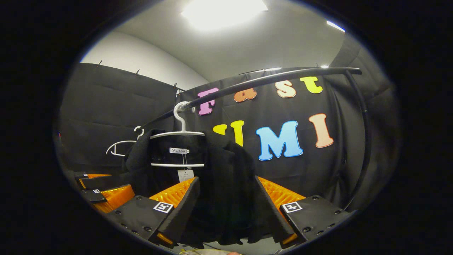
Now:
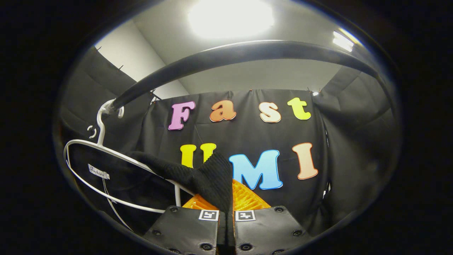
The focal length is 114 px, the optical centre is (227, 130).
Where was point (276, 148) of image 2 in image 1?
[294, 119]
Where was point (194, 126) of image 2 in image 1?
[222, 108]
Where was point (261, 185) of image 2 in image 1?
[285, 153]
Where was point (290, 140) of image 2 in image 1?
[306, 111]
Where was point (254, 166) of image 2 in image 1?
[277, 136]
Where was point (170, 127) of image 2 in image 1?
[200, 113]
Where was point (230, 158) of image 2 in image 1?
[257, 131]
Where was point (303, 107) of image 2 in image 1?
[315, 82]
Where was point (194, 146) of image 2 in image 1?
[225, 125]
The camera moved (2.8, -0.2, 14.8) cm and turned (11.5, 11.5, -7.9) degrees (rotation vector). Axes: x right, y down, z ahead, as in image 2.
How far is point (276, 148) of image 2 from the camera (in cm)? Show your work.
In image 1: (294, 119)
Lens distortion: too large to triangulate
Depth ≈ 67.3 cm
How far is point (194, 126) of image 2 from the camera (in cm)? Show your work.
In image 1: (222, 108)
Lens distortion: small
Without the rotation = (222, 108) rotated by (-11.5, -11.5, 7.9) degrees = (200, 129)
Shift in x = 200 - 194 = 6 px, too small to triangulate
Depth ≈ 89.1 cm
